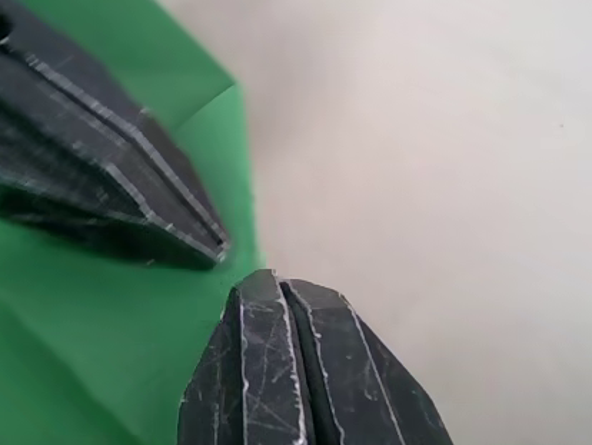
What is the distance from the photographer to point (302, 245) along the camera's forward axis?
0.12 meters

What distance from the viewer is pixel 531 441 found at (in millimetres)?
101

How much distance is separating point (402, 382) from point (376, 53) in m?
0.10

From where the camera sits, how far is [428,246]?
12.1 centimetres

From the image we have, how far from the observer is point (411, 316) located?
112 millimetres

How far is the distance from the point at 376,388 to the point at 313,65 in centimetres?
9.8

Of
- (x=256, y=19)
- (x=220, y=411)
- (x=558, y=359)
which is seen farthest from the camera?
(x=256, y=19)

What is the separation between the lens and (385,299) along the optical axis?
0.11 m

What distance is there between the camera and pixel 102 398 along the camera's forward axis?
0.307ft

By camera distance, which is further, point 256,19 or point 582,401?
point 256,19

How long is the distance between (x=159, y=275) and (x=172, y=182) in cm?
2.2

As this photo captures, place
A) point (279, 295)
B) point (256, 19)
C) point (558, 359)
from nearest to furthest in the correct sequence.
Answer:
point (279, 295) → point (558, 359) → point (256, 19)

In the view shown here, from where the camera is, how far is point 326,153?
13.0 cm

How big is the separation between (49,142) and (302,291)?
0.05 metres

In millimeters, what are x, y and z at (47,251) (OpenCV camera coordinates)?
(-49, 6, 106)

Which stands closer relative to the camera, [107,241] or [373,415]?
[373,415]

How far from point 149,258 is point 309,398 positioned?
5.1cm

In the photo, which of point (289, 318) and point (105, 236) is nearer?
point (289, 318)

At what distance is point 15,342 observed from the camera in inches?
3.83

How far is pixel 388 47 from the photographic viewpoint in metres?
0.15

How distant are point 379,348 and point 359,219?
0.05m

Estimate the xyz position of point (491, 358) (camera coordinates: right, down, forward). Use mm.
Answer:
(36, 25, 108)

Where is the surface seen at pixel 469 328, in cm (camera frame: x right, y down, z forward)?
(3.3, 2.0, 11.2)
